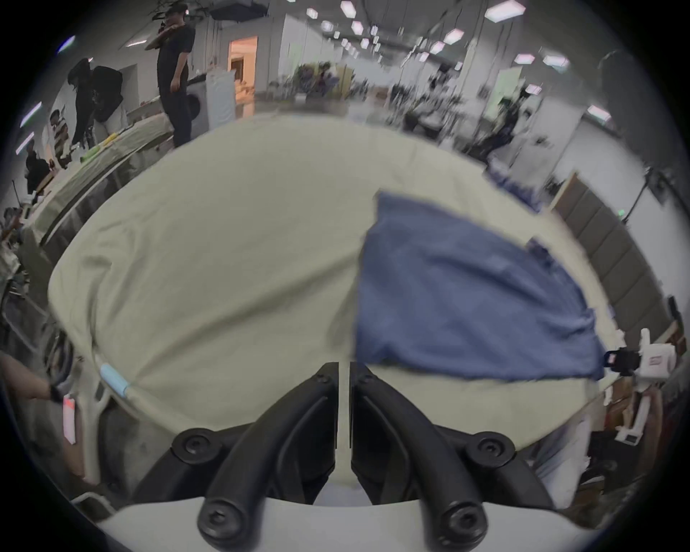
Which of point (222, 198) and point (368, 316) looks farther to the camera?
point (222, 198)

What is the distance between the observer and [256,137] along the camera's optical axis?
510 millimetres

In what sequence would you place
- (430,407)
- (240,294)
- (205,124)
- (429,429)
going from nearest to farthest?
1. (429,429)
2. (430,407)
3. (240,294)
4. (205,124)

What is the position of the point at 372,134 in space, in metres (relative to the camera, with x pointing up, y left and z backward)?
(0.592, -0.116, -0.709)

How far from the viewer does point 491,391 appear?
0.171 m

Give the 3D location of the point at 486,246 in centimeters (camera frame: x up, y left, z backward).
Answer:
(5.8, -26.8, -32.4)

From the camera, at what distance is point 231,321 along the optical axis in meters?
0.174

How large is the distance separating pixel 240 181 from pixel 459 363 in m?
0.447

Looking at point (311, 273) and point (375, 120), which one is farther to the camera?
point (375, 120)

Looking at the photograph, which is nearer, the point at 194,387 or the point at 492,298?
the point at 194,387

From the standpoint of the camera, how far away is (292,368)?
0.162 metres

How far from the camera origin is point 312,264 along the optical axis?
0.235 m

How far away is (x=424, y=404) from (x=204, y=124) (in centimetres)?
287.5

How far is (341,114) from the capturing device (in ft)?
10.819

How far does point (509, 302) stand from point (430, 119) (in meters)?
4.503

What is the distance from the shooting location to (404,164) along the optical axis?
1.716 ft

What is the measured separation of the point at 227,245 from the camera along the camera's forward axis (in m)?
0.229

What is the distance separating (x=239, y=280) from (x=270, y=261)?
42mm

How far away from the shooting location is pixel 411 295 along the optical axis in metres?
0.230

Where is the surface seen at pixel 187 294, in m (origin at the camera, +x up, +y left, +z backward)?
(-0.019, 0.169, -0.178)

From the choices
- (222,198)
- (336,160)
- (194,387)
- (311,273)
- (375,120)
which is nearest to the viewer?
(194,387)

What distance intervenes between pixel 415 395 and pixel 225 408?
169mm

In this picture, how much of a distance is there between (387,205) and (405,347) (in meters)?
0.257
